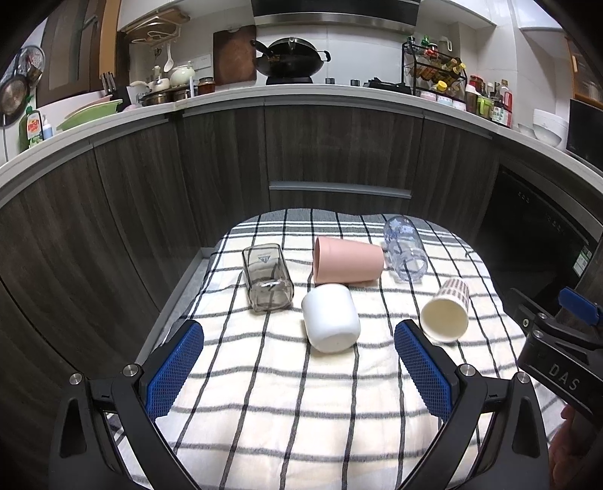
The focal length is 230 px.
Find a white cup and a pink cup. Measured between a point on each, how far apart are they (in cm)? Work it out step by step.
White cup: pixel (331, 319), depth ≈ 24.9 cm
Pink cup: pixel (340, 261), depth ≈ 33.6 cm
Difference in the image plane ≈ 6.7 cm
Depth difference = 33.6 − 24.9 = 8.7 cm
Straight-line distance = √(difference in the image plane² + depth difference²) = √(6.7² + 8.7²) = 11.0 cm
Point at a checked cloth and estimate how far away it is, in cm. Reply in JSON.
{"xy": [267, 412], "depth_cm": 20.7}
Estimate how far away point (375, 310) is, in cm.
32.6
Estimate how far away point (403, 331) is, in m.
0.099
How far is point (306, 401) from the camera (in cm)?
22.0
